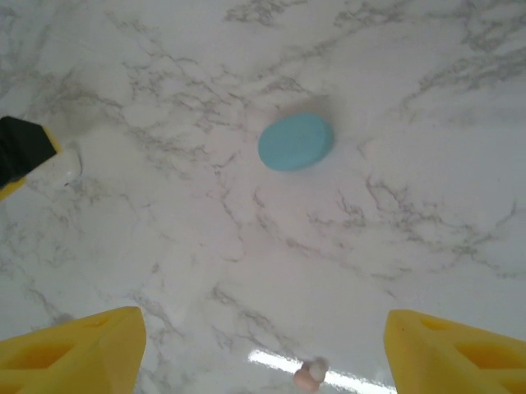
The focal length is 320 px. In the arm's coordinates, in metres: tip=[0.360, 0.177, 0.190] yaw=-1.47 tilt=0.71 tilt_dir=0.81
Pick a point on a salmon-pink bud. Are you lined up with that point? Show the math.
Salmon-pink bud: at (310, 373)
Where the gripper would land if it went straight down: (378, 255)
Error right in the picture ~ -0.055 m
Error up in the picture ~ -0.098 m
Picture right, in the arm's axes = (cos(yaw), sin(yaw)) = (cos(-1.47), sin(-1.47)) = (0.101, -0.995)
Picture up, in the arm's axes = (-sin(yaw), cos(yaw)) = (0.995, 0.101)
Move = error right * picture right + error up * picture up = -0.055 * (0.101, -0.995) + (-0.098) * (0.995, 0.101) = (-0.103, 0.045) m
Target = tip + move = (0.360, 0.177) + (-0.103, 0.045) = (0.257, 0.222) m
Distance to move = sqrt((-0.103)**2 + 0.045**2) = 0.112 m
Lined up (within 0.02 m)? 0.112 >= 0.02, so no
